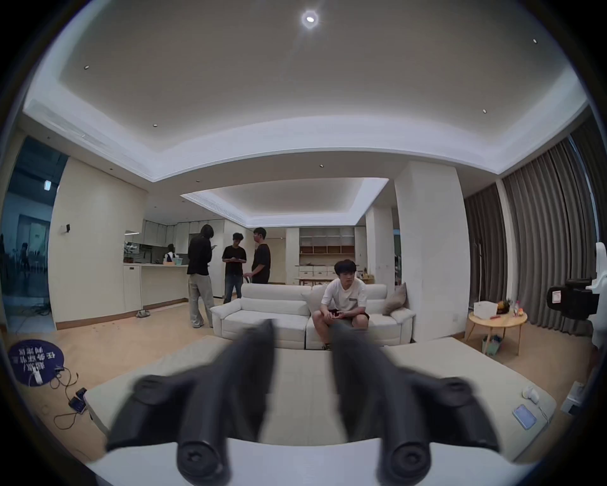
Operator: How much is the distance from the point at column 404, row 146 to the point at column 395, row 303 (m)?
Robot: 2.02
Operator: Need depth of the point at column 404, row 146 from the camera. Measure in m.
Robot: 1.85
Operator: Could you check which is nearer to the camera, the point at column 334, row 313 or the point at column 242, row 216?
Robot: point at column 334, row 313
